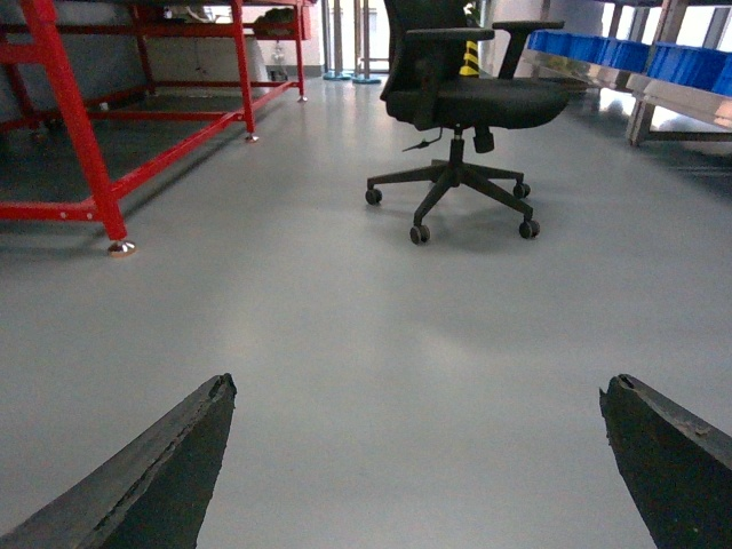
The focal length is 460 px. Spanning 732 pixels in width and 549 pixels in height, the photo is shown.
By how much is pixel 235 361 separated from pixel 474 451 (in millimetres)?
523

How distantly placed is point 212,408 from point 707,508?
0.09 meters

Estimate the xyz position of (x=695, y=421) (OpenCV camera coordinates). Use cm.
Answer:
(5.5, 2.4, 7.9)

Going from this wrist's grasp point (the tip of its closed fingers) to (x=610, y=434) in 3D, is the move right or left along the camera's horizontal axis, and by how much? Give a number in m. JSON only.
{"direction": "right", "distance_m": 0.042}

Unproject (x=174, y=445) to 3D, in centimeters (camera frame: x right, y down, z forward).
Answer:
(-3.4, 2.8, 7.8)

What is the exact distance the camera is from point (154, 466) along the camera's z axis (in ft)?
0.24

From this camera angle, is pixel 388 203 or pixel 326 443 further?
pixel 388 203

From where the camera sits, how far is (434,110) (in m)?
1.35

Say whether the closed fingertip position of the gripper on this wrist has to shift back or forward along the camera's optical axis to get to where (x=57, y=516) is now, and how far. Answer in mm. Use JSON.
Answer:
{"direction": "back", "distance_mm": 37}

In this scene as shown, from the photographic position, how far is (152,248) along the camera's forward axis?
1.44 m

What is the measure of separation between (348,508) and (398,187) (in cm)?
147.1

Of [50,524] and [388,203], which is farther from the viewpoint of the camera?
[388,203]

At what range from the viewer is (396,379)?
3.091 ft

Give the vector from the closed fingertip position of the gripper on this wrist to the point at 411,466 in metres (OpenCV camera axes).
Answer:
(0.053, 0.280, 0.663)

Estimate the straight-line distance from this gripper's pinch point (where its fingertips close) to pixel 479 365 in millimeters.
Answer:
916

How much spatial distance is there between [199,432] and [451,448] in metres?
0.77

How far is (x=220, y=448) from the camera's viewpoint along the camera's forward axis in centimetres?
9.6

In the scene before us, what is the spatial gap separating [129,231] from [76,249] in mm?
176

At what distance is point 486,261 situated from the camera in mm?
1385

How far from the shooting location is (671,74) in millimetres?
2045

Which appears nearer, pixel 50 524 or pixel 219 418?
pixel 50 524

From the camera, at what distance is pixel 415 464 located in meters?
0.77

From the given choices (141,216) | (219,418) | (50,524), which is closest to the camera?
(50,524)

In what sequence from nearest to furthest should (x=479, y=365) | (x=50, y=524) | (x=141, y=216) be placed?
(x=50, y=524)
(x=479, y=365)
(x=141, y=216)

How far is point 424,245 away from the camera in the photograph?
58.15 inches

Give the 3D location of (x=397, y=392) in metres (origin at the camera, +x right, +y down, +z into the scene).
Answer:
(0.046, 0.215, 0.909)

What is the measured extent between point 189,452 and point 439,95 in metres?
1.41
